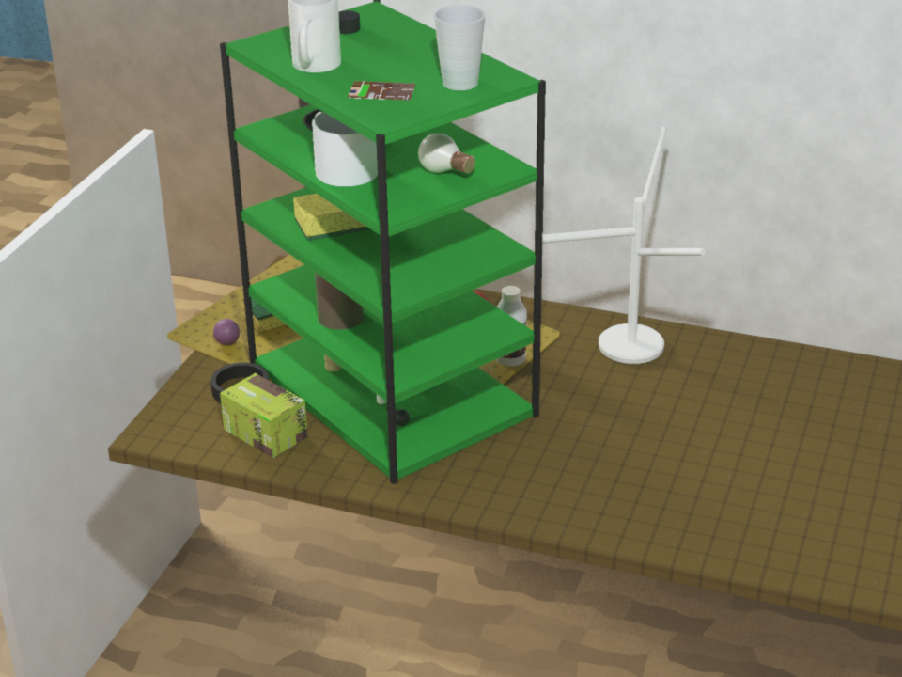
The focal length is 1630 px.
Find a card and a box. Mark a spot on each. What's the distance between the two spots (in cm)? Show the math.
Card: pixel (381, 90), depth ≈ 221.6 cm
Box: pixel (264, 415), depth ≈ 243.2 cm
Gap in the image plane ≈ 48.8 cm
Depth gap = 243.2 - 221.6 = 21.6 cm
Total distance = √(gap in the image plane² + depth gap²) = √(48.8² + 21.6²) = 53.4 cm
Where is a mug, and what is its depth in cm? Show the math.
Location: (315, 35)
Opposite edges: (291, 36), (339, 34)
Span in the image = √((339 - 291)² + (36 - 34)²) = 48 px
Actual span ≈ 6.6 cm
Distance from the camera = focal length · actual span / span in the image = 1630 · 6.6 / 48 = 224.1 cm
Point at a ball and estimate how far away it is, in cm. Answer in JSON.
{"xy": [226, 332], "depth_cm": 269.3}
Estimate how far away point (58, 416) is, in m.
2.798
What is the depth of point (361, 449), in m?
2.454
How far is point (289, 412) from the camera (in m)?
2.449
